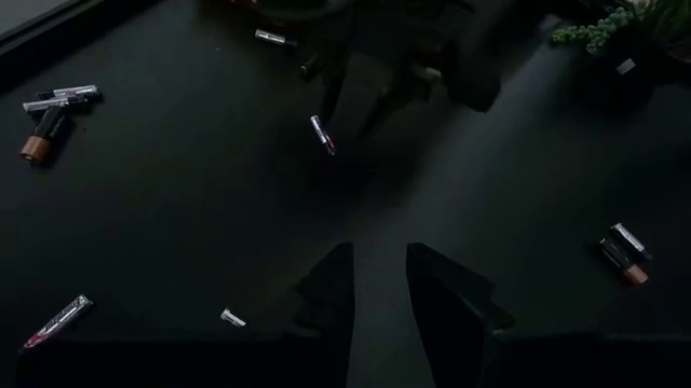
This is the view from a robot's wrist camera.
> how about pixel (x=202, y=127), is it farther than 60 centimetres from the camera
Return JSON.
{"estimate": false}
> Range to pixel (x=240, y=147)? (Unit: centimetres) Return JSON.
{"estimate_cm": 31.6}
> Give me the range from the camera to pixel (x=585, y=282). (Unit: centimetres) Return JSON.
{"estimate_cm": 32.1}
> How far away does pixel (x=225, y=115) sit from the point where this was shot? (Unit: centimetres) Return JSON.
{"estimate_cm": 32.7}
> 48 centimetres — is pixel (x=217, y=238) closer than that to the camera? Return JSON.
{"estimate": true}
